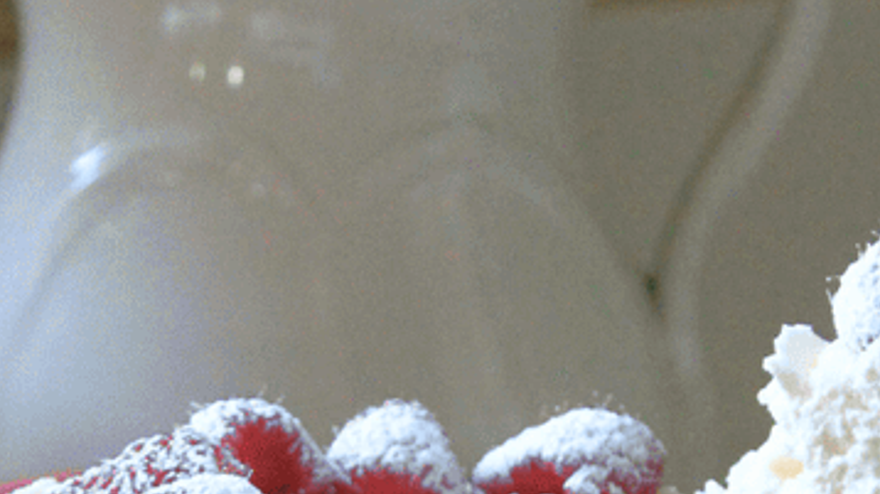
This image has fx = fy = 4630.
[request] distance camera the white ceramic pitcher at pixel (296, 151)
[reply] 84.0 centimetres
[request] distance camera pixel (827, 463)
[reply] 70.8 centimetres
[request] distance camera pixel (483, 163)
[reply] 84.9 centimetres
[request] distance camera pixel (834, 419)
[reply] 70.7 centimetres
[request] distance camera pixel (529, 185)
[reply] 85.4 centimetres
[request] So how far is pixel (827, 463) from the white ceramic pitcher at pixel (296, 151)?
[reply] 17.0 centimetres
